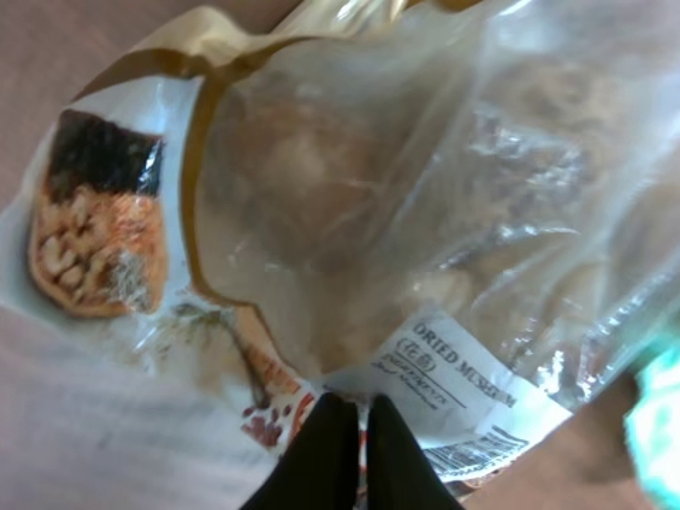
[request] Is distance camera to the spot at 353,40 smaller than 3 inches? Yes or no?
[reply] No
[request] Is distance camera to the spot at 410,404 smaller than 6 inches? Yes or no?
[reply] Yes
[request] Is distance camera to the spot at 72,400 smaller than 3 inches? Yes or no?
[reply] No
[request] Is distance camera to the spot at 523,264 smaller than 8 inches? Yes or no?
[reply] Yes
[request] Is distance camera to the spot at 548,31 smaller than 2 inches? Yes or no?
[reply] No
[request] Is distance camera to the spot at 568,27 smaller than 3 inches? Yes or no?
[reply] No
